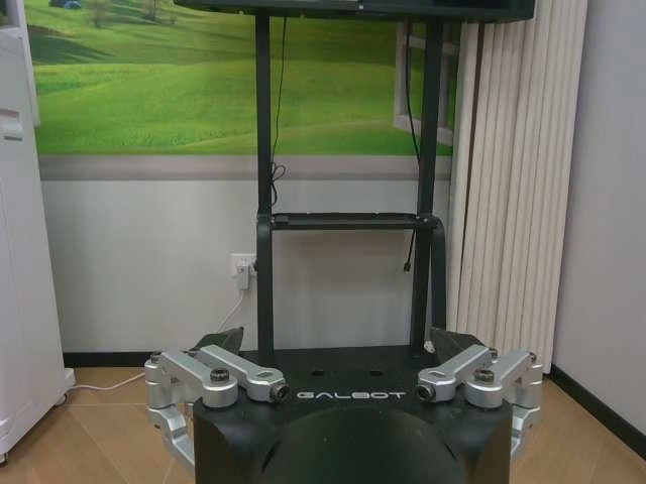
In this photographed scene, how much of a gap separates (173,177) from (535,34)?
1.224m

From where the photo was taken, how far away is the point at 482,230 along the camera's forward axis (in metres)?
1.276

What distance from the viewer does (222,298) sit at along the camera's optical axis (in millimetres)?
1436

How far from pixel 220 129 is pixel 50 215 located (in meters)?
0.652

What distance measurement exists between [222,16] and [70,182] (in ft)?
2.442

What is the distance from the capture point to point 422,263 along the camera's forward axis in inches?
52.12

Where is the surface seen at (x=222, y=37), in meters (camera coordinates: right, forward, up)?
(-0.309, 1.258, 0.664)

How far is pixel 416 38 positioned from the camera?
1285 mm

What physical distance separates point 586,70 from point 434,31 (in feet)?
1.627

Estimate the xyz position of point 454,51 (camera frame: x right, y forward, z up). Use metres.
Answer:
(0.441, 1.276, 0.627)

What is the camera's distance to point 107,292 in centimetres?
141.0

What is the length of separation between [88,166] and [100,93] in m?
0.244

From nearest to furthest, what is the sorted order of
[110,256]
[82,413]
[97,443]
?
[97,443]
[82,413]
[110,256]

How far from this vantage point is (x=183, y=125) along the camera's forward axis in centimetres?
130.6

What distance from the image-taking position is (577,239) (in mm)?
1272

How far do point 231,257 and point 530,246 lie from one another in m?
1.013

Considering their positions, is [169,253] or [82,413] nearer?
[82,413]

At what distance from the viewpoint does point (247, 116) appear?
1312mm

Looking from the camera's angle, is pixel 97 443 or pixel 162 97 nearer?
pixel 97 443

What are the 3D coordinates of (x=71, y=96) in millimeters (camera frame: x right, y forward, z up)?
(-803, 1269, 482)

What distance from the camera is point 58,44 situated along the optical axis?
1.236m

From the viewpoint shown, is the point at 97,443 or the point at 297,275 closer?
the point at 97,443

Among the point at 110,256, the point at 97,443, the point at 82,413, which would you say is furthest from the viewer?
the point at 110,256
